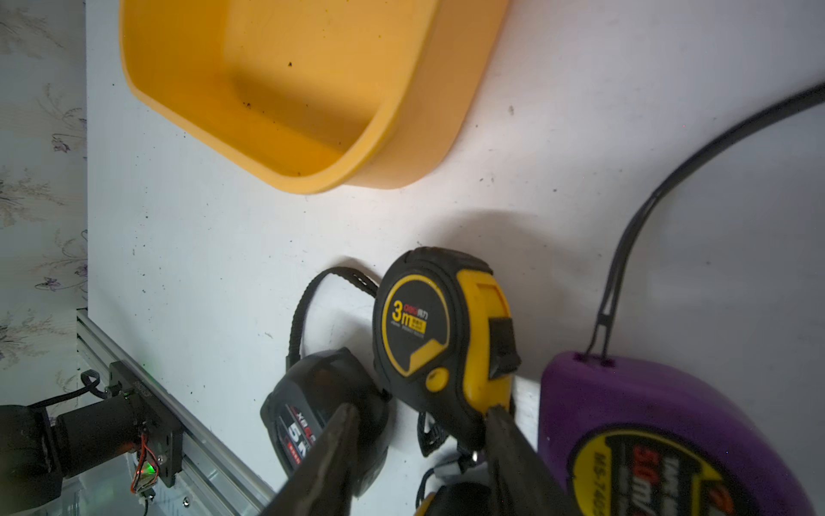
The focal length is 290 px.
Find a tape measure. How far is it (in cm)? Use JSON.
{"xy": [448, 360], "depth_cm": 10.3}
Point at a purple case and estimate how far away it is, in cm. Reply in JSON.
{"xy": [649, 443], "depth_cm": 8.2}
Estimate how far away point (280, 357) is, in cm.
21.9
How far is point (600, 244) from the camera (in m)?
0.113
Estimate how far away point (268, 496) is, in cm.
23.4
